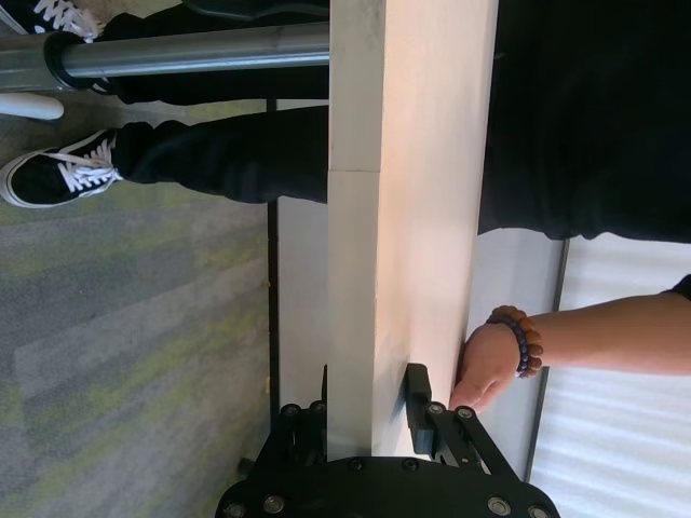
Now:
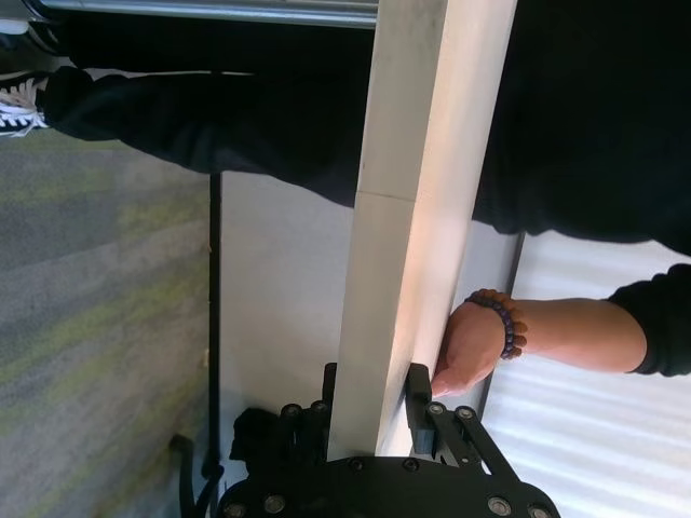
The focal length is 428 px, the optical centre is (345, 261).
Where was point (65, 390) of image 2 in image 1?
[154, 414]
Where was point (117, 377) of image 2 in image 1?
[194, 403]
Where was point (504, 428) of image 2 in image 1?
[559, 448]
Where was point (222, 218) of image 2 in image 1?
[279, 255]
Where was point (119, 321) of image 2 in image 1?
[196, 352]
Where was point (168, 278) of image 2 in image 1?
[235, 312]
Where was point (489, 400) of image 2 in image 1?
[543, 420]
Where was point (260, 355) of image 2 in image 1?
[317, 381]
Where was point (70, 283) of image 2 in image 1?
[158, 320]
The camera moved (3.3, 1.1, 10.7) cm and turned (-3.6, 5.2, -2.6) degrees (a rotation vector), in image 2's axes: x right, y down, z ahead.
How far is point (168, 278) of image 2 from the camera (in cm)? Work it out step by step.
In image 1: (235, 312)
Lens distortion: small
With the camera's turn undone = (235, 312) rotated by (3.6, -5.2, 2.6) degrees = (192, 280)
Parallax in x = 192 − 168 = 24 px
Pixels from centre = 192 − 345 = -153 px
Depth = (focal length × move right − pixels from centre × move ahead) / parallax = (428 × 3.3 − (-153) × 10.7) / 24 = (1412.4 − (-1637.1)) / 24 = 3049.5 / 24 = 127.1 cm
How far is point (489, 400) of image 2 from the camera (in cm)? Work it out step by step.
In image 1: (543, 420)
Lens distortion: small
With the camera's turn undone = (543, 420) rotated by (3.6, -5.2, 2.6) degrees = (488, 392)
Parallax in y = 392 − 400 = -8 px, too small to triangulate
Depth by eye ≈ 137.8 cm
